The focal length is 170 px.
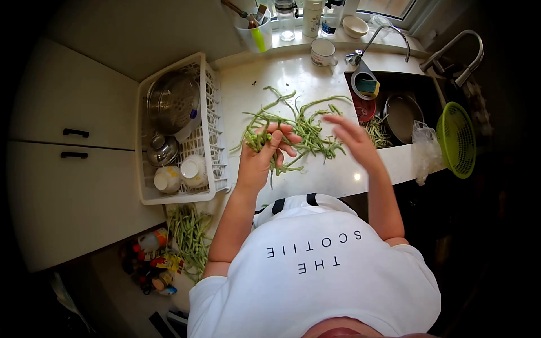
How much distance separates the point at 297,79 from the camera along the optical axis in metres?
0.602

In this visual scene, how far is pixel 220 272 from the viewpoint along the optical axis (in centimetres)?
30.8

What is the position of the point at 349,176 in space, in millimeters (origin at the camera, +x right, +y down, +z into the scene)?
(277, 38, 567)

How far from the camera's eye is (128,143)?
0.518 metres

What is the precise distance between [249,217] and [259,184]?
2.86 inches

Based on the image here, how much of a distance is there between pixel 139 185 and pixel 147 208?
145mm

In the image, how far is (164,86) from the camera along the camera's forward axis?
552 mm

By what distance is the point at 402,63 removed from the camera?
21.31 inches

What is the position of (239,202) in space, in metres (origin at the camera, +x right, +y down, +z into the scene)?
(-0.058, 0.068, 0.312)

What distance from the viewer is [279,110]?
60.1 centimetres

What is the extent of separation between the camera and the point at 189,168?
0.490 metres

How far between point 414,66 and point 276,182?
0.898m

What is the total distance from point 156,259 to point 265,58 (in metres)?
1.030

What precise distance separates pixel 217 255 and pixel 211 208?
0.325m

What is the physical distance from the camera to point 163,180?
53.1cm

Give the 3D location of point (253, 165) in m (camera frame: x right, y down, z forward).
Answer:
(-0.031, -0.001, 0.290)

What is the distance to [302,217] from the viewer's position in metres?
0.287

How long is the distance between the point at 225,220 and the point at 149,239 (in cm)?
49.7
